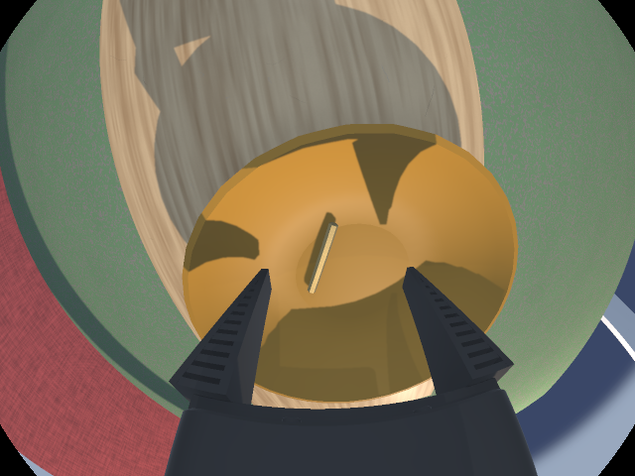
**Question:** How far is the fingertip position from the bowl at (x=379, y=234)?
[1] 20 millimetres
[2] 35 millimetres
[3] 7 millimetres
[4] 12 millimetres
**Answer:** 2

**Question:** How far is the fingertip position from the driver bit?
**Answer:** 17 millimetres

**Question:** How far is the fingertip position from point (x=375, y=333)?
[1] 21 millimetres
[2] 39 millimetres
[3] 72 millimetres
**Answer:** 3

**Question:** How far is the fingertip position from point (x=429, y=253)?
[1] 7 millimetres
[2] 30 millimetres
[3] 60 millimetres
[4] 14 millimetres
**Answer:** 3

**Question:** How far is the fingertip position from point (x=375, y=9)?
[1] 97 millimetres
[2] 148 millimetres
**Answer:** 2

